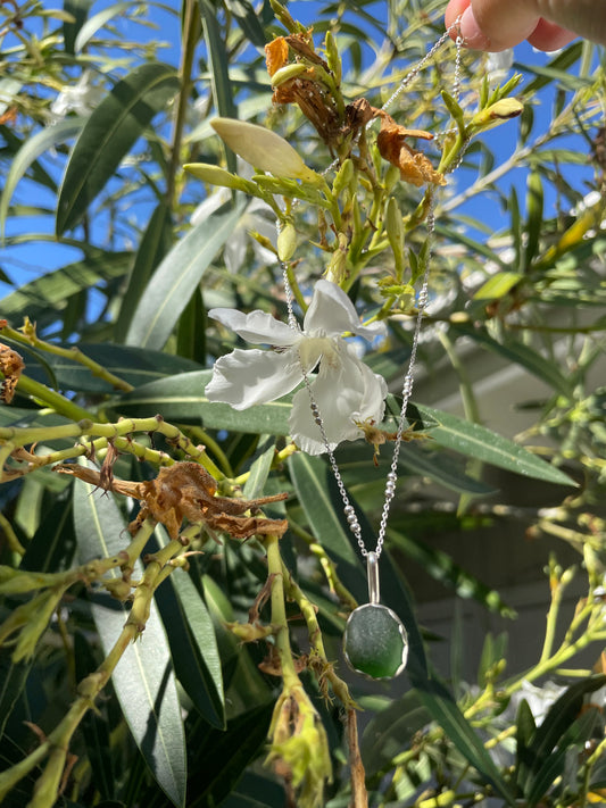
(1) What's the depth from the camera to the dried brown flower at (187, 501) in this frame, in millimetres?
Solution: 293 millimetres
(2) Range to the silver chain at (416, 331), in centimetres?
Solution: 36.3 centimetres
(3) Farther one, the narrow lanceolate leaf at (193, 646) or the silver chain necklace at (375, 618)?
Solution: the narrow lanceolate leaf
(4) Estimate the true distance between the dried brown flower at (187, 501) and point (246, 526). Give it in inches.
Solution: 0.6 inches
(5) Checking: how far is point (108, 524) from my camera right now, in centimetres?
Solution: 39.4 centimetres
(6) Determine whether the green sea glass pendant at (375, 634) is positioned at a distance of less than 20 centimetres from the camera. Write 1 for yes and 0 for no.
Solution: 0
